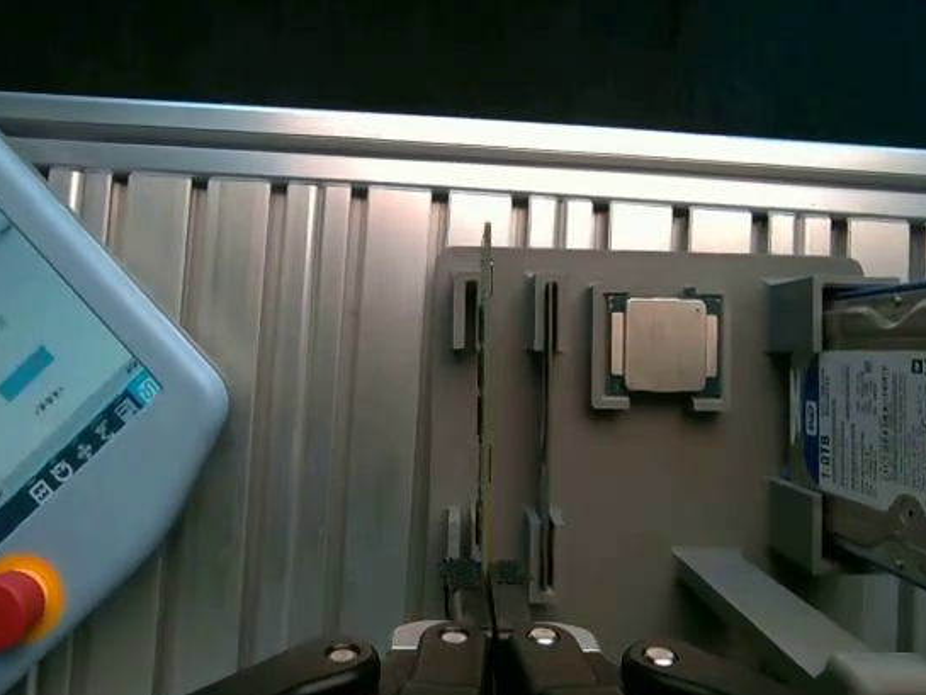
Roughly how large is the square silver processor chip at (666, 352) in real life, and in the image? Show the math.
Physical size ≈ 4.3 cm
Endpoints: (666, 298), (666, 391)
Size in pixels = 391 - 298 = 93 px
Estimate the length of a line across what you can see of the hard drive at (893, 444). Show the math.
Physical size ≈ 10.3 cm
Endpoints: (893, 286), (893, 570)
Size in pixels = 570 - 286 = 284 px
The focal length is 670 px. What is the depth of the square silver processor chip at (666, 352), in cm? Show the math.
Distance from the camera = focal length * physical size / size in pixels = 670 * 4.3 / 93 = 31.0 cm
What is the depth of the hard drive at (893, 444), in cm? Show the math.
Distance from the camera = focal length * physical size / size in pixels = 670 * 10.3 / 284 = 24.3 cm
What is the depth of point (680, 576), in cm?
31.4
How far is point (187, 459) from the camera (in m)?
0.286
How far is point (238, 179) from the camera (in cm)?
33.2
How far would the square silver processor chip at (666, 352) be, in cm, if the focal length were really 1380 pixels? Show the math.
Distance from the camera = focal length * physical size / size in pixels = 1380 * 4.3 / 93 = 63.8 cm
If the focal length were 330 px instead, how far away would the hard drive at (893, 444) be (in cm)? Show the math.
Distance from the camera = focal length * physical size / size in pixels = 330 * 10.3 / 284 = 12.0 cm
